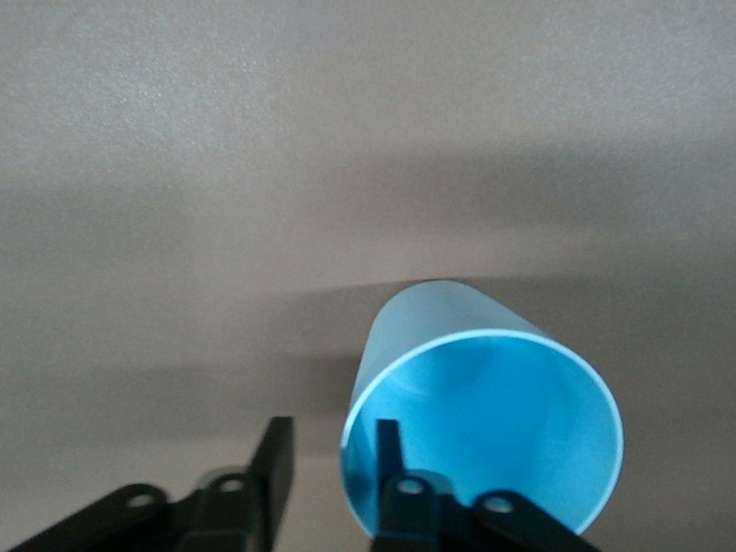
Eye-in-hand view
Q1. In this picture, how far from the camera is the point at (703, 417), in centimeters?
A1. Somewhere near 22.8 cm.

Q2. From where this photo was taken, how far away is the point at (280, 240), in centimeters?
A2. Somewhere near 20.4 cm.

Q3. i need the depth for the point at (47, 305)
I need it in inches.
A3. Its depth is about 8.3 in.

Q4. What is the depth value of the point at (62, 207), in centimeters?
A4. Maybe 19.9 cm.

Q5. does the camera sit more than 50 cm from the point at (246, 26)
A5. no

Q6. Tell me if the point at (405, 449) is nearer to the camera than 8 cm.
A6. no

